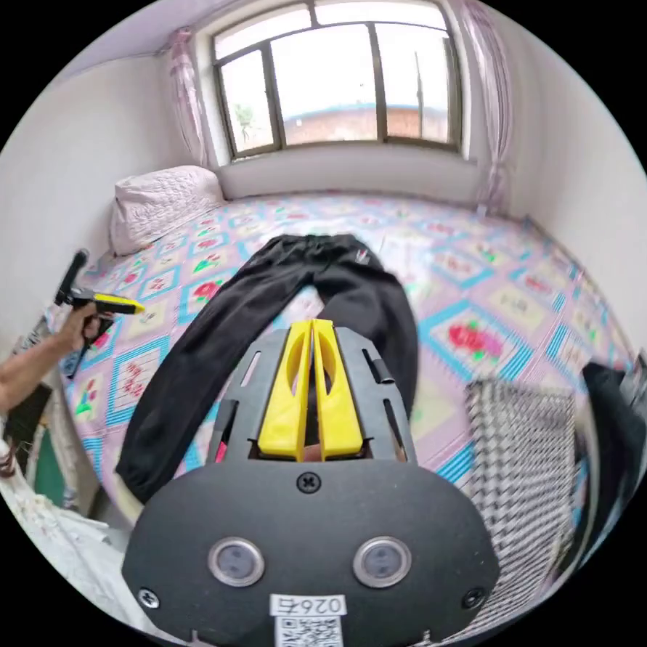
In this image, the depth of the spot at (383,429) is roughly 6.3 cm.
Seen from the camera, of the spot at (277,182) and the spot at (170,260) the further one is the spot at (277,182).
Measured from the camera, the spot at (152,203) is 106.1 cm away.
The distance of the spot at (277,182) from the spot at (152,203) is about 103.9 cm.
From where the picture was taken, the spot at (490,285) is about 54.4 cm away.
